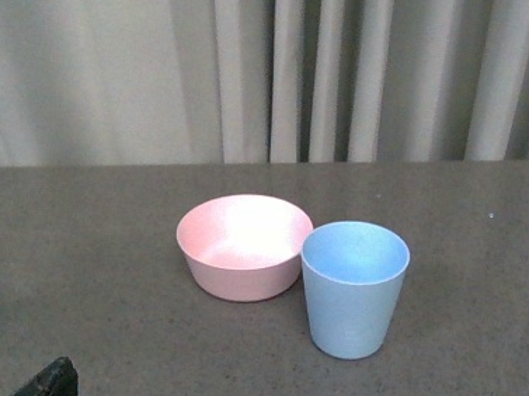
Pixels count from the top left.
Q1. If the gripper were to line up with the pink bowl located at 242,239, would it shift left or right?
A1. Left.

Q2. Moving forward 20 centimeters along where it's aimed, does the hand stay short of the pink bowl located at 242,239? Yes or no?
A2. Yes.

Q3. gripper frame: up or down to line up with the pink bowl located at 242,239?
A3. Down.

